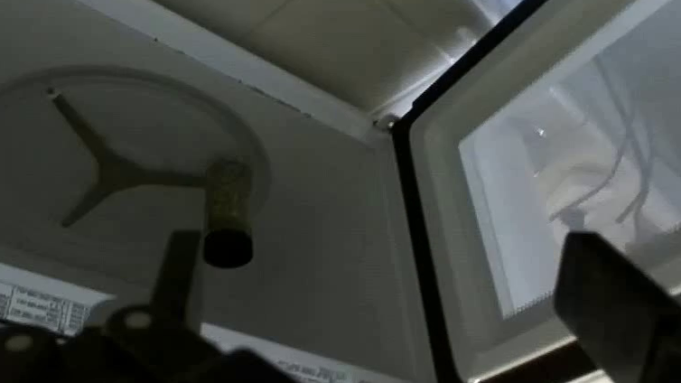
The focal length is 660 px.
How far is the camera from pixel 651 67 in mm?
486

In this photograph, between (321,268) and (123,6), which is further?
(321,268)

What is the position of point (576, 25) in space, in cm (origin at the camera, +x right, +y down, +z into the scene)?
(17.4, -12.4, 52.3)

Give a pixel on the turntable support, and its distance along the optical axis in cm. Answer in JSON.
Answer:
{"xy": [115, 172], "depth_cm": 60.4}

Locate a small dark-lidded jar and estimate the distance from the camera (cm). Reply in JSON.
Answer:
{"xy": [229, 206], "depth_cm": 58.1}

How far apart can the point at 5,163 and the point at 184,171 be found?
6.48 inches

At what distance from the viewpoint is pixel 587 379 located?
38.8cm

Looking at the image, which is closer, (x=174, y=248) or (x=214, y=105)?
(x=174, y=248)

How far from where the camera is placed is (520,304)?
454 mm

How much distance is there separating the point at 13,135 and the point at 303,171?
26.2 centimetres

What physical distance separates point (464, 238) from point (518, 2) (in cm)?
21.7

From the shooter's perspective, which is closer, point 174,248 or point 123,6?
point 174,248

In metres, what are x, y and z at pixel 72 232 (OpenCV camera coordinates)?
(-0.284, 0.044, 0.674)

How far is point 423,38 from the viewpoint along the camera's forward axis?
0.580 meters

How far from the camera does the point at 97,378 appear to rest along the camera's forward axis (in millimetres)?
107

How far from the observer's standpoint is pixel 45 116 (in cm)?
53.6

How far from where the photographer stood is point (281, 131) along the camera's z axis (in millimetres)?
580

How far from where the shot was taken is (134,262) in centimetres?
72.6

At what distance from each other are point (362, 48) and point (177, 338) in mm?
499
